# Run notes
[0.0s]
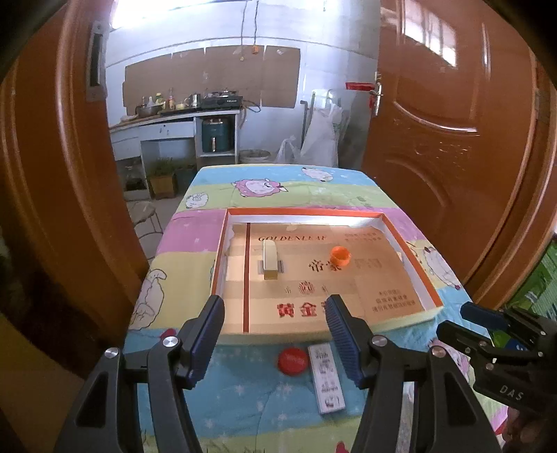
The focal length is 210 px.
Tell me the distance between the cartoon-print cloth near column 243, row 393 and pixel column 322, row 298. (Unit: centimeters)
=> around 15 cm
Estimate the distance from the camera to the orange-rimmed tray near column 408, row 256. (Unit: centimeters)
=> around 30 cm
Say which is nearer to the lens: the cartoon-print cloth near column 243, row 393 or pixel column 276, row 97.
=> the cartoon-print cloth near column 243, row 393
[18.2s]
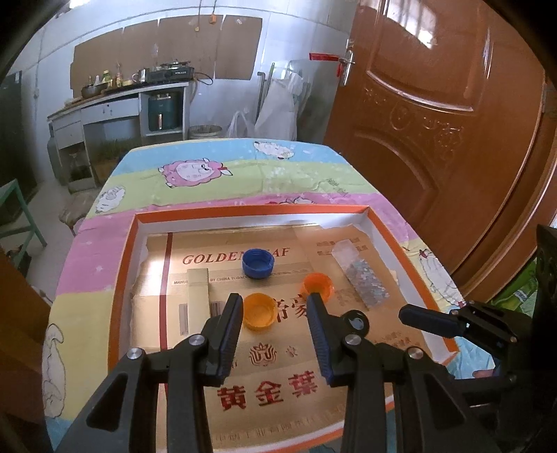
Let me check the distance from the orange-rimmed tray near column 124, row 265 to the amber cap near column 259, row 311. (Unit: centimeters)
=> around 13 cm
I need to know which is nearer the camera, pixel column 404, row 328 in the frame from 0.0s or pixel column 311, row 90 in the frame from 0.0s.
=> pixel column 404, row 328 in the frame from 0.0s
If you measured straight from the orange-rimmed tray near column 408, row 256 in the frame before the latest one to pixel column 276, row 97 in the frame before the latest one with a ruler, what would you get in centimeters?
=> around 201 cm
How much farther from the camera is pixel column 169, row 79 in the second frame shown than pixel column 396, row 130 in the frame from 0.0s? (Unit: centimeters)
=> 19 cm
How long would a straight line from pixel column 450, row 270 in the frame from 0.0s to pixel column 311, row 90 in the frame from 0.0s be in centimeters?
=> around 206 cm
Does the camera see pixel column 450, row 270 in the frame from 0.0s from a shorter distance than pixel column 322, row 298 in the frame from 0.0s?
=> no
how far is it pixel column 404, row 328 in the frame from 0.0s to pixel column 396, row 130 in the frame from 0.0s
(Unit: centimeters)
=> around 88 cm
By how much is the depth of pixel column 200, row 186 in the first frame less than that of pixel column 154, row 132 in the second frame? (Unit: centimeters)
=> 73 cm
